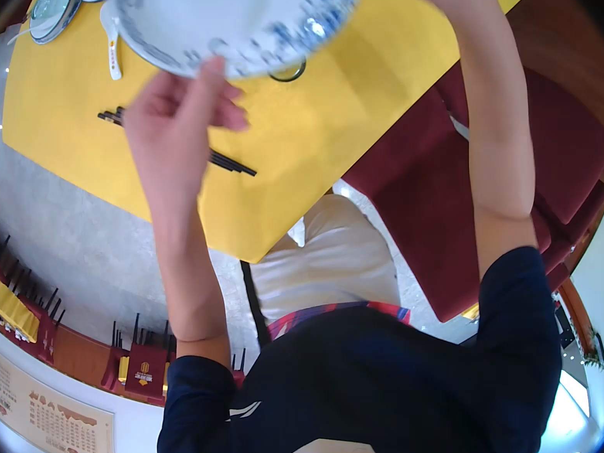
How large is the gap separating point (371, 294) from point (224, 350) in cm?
31.5

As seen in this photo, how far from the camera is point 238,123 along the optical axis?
0.169m

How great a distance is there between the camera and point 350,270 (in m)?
0.495

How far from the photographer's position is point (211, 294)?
270 millimetres

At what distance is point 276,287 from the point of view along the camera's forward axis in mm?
528

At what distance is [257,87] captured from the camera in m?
0.290

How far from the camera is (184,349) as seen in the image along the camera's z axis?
0.884ft

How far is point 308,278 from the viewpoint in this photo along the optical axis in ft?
1.684

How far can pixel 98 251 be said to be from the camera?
139.5 centimetres

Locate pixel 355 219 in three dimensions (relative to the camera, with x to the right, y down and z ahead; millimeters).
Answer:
(135, -18, 589)

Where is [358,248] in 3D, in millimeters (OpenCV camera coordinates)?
(127, 50, 520)

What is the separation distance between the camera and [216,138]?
0.339 m

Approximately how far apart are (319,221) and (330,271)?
0.490 ft

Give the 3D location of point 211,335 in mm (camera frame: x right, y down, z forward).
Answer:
(-123, 148, 281)
